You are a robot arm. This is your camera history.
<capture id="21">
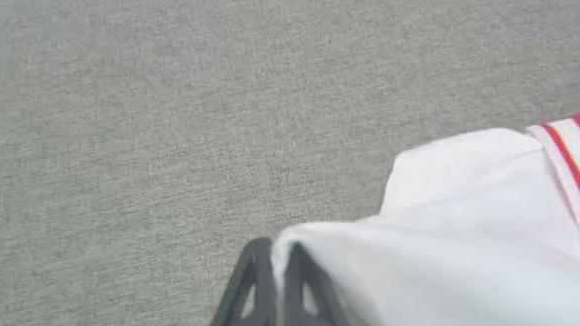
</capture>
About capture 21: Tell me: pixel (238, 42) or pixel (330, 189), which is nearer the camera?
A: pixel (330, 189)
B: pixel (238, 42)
A
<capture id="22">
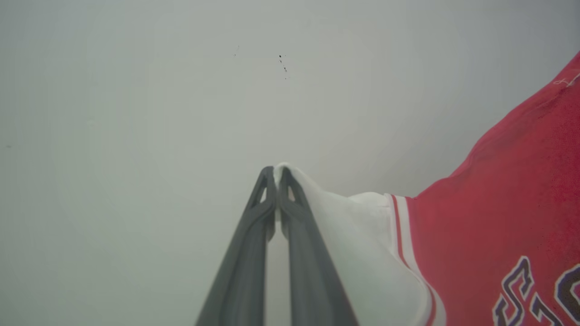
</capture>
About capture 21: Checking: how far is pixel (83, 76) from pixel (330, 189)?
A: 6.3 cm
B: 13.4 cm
B
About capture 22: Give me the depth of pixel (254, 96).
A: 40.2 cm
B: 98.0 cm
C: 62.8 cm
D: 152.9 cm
A
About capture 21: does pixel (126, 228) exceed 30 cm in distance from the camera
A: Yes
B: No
B
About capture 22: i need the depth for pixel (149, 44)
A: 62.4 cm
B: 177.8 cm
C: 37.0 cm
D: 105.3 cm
C
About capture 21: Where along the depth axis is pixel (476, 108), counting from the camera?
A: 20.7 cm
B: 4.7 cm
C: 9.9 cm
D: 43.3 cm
A
